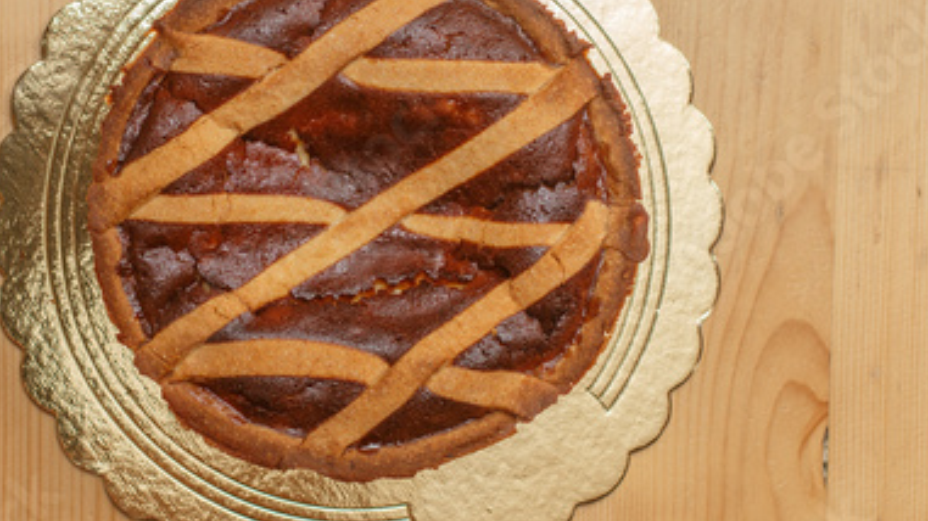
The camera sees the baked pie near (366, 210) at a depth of 23.7 inches.
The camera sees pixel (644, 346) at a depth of 24.5 inches.
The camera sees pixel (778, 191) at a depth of 25.4 inches.
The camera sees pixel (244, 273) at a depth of 23.9 inches.
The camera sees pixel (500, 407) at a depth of 24.0 inches.
